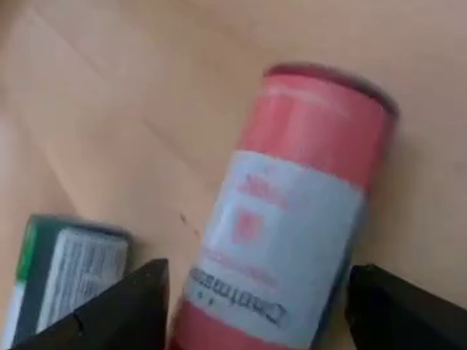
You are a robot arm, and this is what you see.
tool tip to the red-and-white tube: 19 millimeters
